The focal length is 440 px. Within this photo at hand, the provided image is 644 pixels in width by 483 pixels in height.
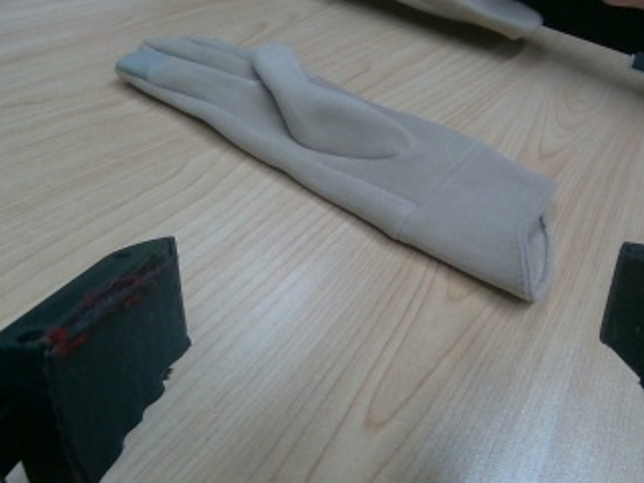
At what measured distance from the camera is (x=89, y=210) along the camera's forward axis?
17.6 cm

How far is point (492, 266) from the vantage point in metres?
0.165

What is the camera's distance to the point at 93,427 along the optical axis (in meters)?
0.067

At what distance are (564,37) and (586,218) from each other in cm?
27.7

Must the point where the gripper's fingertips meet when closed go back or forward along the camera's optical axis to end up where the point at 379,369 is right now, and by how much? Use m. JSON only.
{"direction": "forward", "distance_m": 0.027}

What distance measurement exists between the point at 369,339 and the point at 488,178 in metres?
0.105

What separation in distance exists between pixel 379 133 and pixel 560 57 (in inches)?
9.72

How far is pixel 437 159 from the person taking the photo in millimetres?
207

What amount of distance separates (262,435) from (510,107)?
9.94 inches

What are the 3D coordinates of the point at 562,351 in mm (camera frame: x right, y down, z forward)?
(85, 39, 148)

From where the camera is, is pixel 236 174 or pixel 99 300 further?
pixel 236 174

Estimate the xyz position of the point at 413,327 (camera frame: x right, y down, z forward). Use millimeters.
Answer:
(32, 30, 150)

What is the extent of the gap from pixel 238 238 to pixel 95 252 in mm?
50

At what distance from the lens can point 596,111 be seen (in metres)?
0.286

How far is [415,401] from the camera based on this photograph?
13.1 cm

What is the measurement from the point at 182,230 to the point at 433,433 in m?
0.116

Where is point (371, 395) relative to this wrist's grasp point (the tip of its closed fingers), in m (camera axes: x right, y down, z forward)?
(-0.003, 0.040, 0.020)

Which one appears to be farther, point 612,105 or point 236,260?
point 612,105

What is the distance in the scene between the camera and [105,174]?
0.628 ft

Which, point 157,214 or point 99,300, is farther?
point 157,214

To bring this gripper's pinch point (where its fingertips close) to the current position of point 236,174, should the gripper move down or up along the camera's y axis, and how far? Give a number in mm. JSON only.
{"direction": "up", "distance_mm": 37}

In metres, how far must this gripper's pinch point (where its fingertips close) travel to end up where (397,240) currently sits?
0.070

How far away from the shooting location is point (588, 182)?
0.738 ft

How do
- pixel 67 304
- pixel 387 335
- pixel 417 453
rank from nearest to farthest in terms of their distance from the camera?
1. pixel 67 304
2. pixel 417 453
3. pixel 387 335

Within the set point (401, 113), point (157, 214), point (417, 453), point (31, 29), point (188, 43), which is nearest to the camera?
point (417, 453)

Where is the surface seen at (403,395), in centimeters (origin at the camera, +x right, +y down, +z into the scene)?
(2.5, 4.7, 13.3)

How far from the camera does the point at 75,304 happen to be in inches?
2.59
